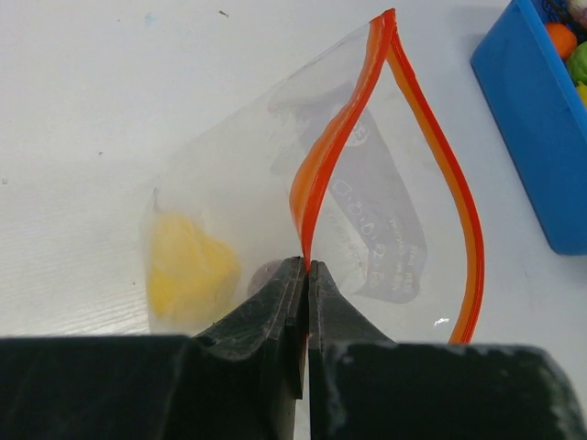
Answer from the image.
The estimated depth of the spot at pixel column 581, row 235 from the camera is 464 mm.
The estimated depth of the spot at pixel column 350, row 184 from the camera is 446 mm.
The estimated depth of the spot at pixel column 204, row 354 from the camera is 41 mm.
The estimated depth of the spot at pixel column 440, row 324 from the camera is 422 mm.
